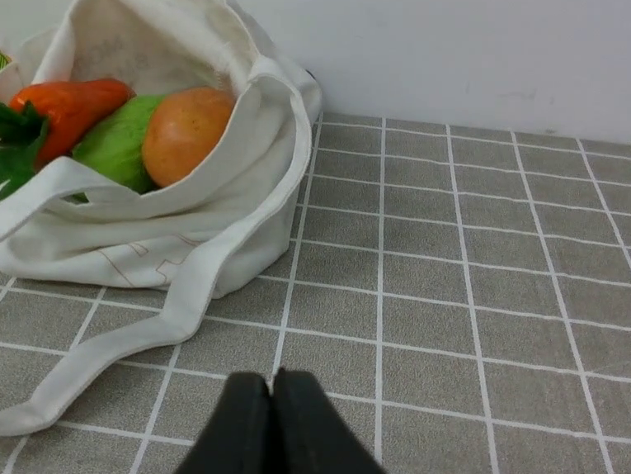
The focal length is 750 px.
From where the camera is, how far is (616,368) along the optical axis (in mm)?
385

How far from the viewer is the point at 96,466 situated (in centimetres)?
28.6

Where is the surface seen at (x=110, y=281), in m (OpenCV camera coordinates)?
(-0.103, 0.022, 0.368)

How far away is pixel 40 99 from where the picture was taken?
0.395m

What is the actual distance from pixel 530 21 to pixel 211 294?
320 millimetres

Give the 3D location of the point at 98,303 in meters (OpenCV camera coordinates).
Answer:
(-0.108, 0.033, 0.365)

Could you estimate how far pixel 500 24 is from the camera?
538mm

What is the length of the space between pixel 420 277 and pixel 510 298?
49 millimetres

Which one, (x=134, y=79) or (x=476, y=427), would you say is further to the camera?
(x=134, y=79)

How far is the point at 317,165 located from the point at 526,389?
0.411 metres

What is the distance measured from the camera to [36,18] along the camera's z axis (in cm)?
54.0

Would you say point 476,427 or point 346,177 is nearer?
point 476,427

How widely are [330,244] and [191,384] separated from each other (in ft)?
0.453

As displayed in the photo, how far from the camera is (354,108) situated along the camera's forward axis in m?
0.587

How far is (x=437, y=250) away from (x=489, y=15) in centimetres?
18.9

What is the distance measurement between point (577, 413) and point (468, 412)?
0.253 m

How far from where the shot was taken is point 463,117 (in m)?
0.590

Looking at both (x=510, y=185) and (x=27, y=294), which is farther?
(x=510, y=185)

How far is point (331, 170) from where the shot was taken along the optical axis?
0.509m

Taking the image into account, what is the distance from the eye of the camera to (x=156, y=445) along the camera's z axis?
0.982ft

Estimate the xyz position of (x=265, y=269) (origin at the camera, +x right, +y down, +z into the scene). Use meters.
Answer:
(-0.027, 0.018, 0.404)
